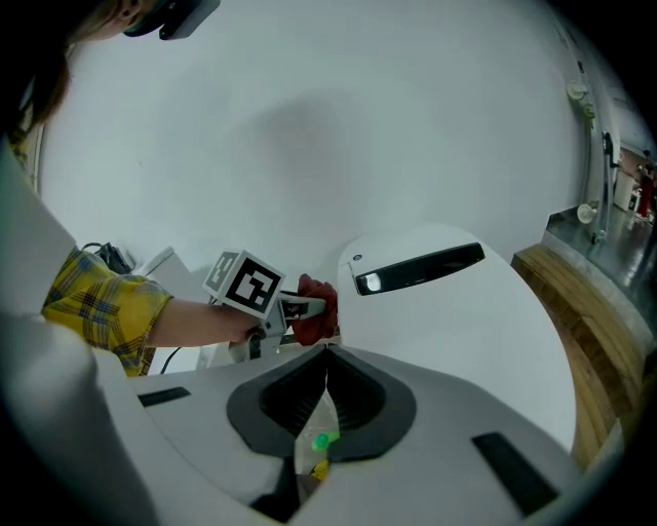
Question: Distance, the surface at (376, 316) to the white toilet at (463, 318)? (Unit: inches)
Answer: 5.7 inches.

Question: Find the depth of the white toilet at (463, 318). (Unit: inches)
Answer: 7.7 inches.

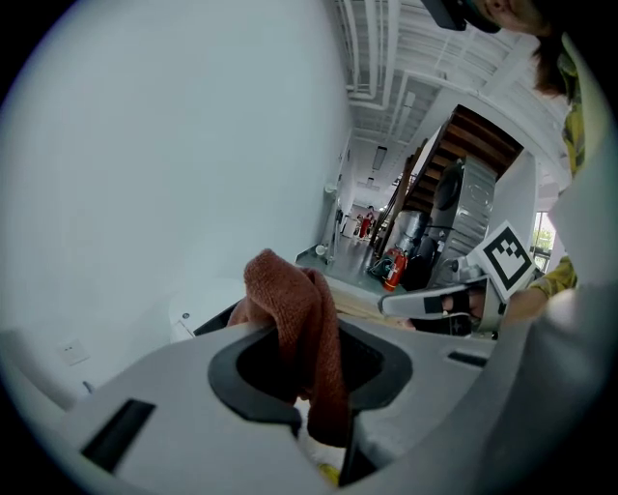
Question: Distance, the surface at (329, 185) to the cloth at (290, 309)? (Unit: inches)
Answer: 71.3 inches.

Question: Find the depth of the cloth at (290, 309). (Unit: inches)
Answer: 3.1 inches.

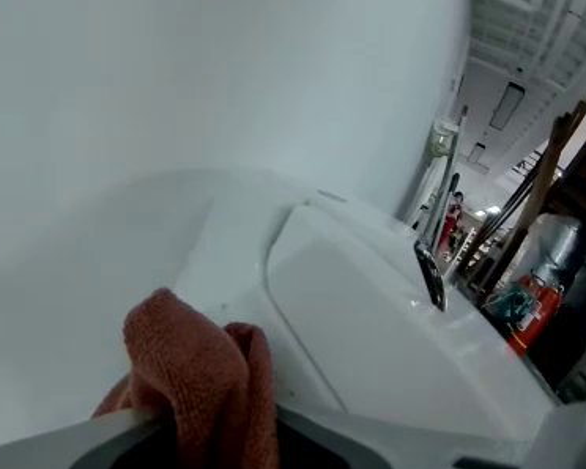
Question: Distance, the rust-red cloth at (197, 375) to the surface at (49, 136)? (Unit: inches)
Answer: 7.2 inches.

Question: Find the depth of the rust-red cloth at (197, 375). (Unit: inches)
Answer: 2.7 inches.

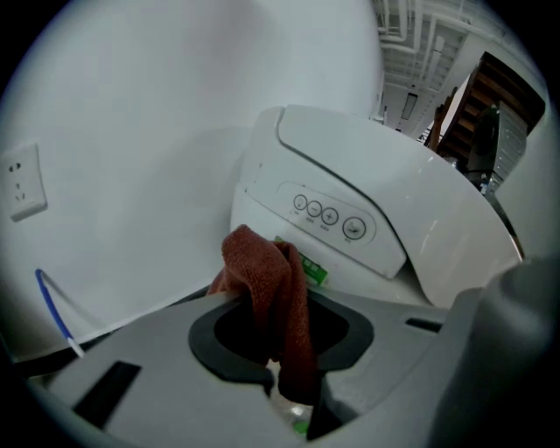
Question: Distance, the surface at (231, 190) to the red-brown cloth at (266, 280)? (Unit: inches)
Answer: 9.7 inches.

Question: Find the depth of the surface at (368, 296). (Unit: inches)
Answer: 3.6 inches.

